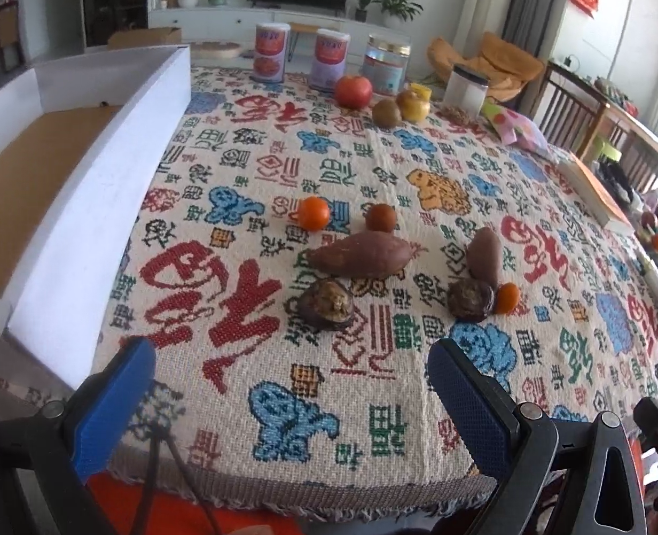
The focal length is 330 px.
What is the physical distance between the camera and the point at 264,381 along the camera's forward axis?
0.215 m

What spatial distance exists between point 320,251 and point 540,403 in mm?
247

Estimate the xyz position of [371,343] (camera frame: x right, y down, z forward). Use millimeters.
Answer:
(34, 59, 252)

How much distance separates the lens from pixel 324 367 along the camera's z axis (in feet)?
0.758

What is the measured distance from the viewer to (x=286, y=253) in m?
0.293

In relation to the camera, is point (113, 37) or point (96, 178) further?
point (113, 37)

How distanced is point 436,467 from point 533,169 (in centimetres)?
59.9

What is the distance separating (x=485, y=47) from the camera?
1.938 meters

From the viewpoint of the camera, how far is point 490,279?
28.9cm

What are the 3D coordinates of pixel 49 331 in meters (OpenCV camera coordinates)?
(-0.154, 0.039, 0.133)

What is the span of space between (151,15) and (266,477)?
3342 millimetres

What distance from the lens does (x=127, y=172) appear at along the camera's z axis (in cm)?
24.5

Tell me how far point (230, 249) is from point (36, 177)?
0.290 m

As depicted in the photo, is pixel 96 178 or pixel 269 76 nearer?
pixel 96 178

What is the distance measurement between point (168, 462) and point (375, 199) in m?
0.325

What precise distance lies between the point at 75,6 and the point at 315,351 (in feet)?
14.391

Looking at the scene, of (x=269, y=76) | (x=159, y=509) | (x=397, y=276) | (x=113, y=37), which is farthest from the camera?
(x=113, y=37)

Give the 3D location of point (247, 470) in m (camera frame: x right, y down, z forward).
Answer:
(-0.046, 0.128, 0.173)

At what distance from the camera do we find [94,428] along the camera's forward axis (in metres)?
0.059

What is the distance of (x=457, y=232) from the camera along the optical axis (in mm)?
364

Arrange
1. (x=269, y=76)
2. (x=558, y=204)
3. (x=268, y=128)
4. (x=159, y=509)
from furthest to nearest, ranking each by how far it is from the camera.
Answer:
(x=269, y=76) → (x=558, y=204) → (x=268, y=128) → (x=159, y=509)

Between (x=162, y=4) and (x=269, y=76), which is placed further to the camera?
(x=162, y=4)

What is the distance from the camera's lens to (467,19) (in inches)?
80.64
